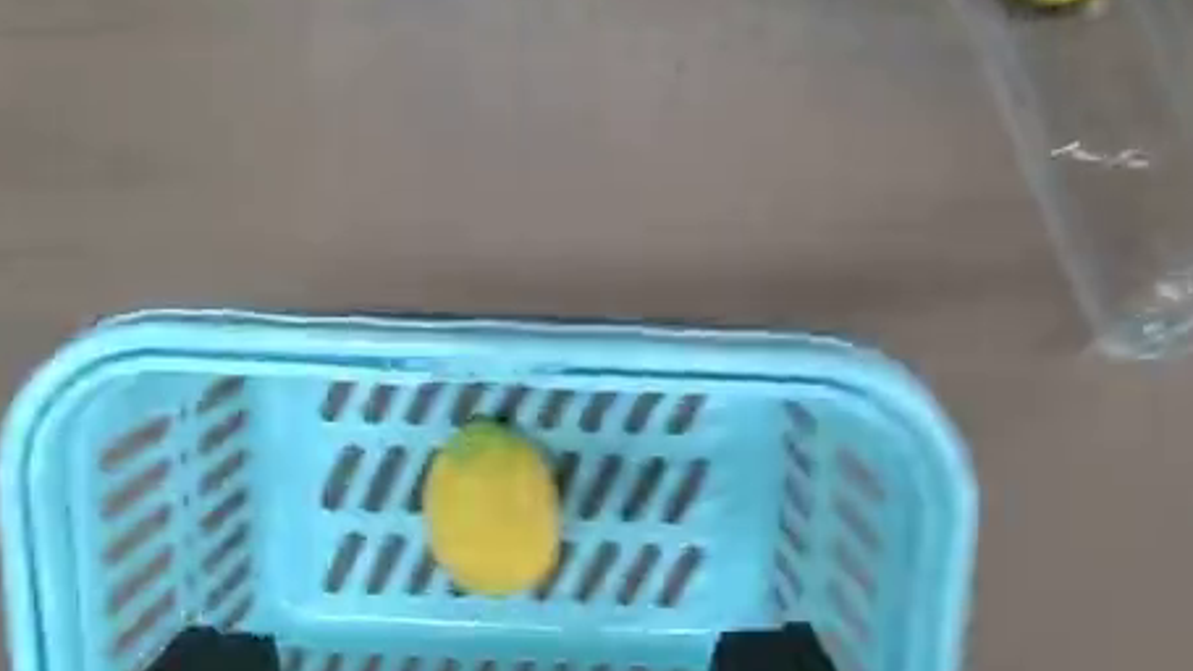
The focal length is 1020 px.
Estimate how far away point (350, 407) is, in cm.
51.1
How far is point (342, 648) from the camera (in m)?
0.520
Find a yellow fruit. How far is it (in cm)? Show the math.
Location: (494, 507)
Edges: (492, 423), (492, 596)
Span in the image = 596 − 423 = 173 px
Real span ≈ 8.1 cm
Distance = focal length × real span / span in the image = 1020 × 8.1 / 173 = 47.8 cm
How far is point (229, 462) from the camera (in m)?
0.479
